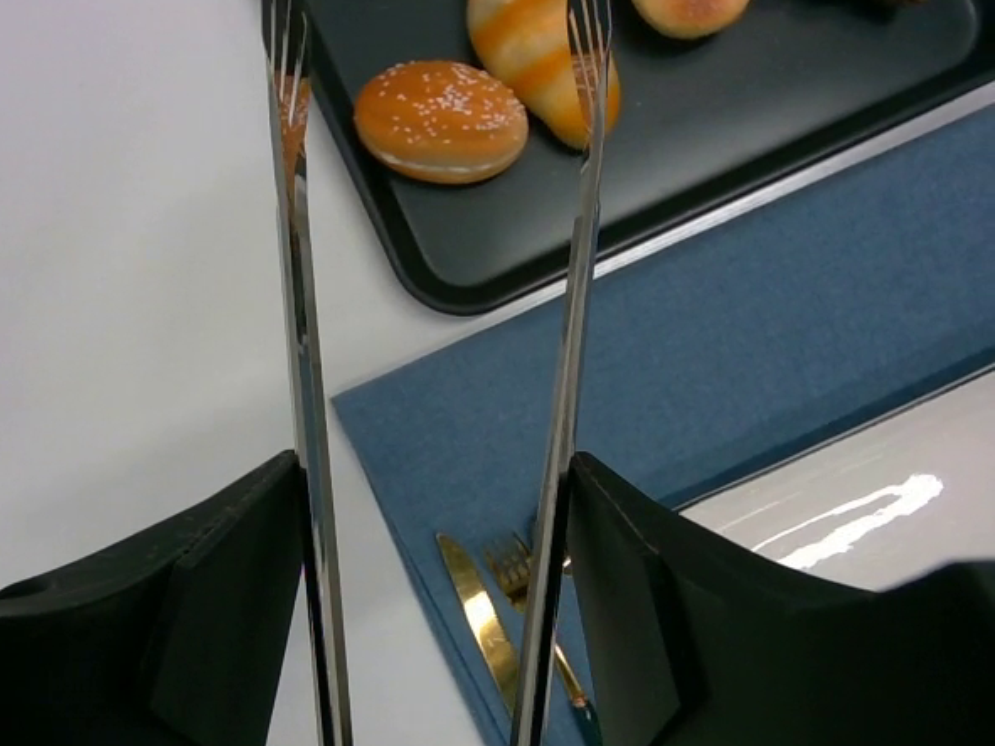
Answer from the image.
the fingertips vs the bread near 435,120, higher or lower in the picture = lower
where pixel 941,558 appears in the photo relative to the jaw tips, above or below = below
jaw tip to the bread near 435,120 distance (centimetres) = 20
